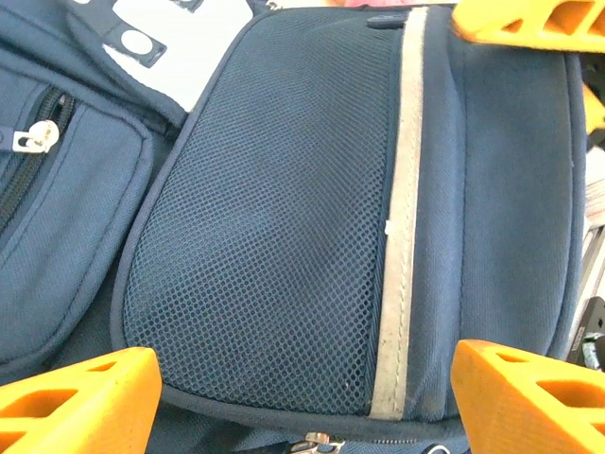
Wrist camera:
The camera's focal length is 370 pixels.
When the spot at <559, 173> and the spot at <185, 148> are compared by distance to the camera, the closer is the spot at <559, 173>.
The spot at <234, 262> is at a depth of 13.6 cm.
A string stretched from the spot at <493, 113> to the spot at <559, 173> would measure 3.3 cm.
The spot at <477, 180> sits 13.4 cm from the camera.
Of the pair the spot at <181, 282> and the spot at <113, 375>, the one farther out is the spot at <181, 282>.
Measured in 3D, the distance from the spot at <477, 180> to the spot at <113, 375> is 12.8 cm.
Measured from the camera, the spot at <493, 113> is 13.7 cm away.
